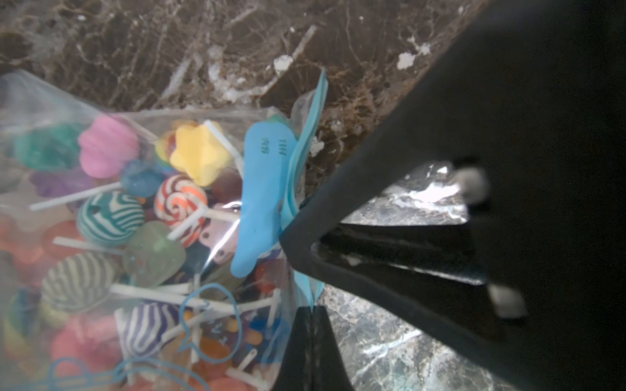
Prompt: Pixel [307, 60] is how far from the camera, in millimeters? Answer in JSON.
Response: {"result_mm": 107}

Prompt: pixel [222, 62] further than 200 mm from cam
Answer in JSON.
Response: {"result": false}

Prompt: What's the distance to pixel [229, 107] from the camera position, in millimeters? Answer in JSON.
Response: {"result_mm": 104}

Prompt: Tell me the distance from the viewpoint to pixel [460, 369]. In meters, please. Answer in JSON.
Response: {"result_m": 0.13}

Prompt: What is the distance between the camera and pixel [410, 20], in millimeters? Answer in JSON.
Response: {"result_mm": 113}

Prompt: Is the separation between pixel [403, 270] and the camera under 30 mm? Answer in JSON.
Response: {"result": false}

